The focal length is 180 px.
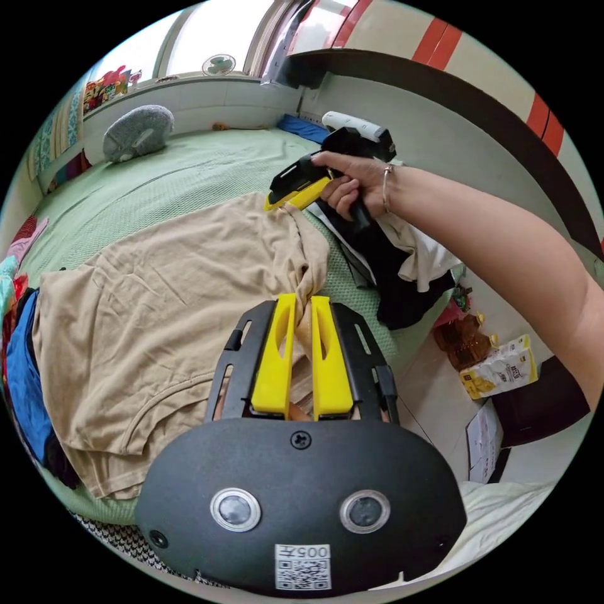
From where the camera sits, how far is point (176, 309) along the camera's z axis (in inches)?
7.36

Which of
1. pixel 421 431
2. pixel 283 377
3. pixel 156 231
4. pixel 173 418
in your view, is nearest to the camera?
pixel 283 377

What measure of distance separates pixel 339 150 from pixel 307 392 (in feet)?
1.03

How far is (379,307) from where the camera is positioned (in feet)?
0.85

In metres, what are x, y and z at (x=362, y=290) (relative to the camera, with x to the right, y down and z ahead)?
(0.094, -0.025, 0.279)

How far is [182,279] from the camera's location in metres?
0.21

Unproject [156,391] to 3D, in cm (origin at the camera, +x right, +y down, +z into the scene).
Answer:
(-16.3, 9.4, 13.9)

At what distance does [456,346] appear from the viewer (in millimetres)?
862

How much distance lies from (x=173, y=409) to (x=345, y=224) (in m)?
0.35

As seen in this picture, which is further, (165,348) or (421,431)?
(421,431)

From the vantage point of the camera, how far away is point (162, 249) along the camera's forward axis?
21.6 cm

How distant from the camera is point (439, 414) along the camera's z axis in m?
0.73

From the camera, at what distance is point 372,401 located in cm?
6.3

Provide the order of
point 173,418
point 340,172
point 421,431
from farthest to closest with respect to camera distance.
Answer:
point 421,431 → point 340,172 → point 173,418

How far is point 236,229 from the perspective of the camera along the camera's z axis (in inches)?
10.52

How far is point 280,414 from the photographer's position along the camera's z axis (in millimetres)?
62

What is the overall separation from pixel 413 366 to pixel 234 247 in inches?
39.63

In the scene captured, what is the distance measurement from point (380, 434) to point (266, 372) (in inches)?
2.05

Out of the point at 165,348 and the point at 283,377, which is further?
the point at 165,348

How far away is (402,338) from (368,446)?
0.28 metres

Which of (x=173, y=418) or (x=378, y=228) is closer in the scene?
(x=173, y=418)

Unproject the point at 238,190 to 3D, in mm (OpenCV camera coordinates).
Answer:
(-155, -268, 342)

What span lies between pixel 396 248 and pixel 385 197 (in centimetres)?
8.3
